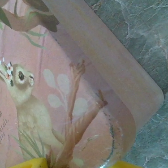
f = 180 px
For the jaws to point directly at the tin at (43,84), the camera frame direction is up.
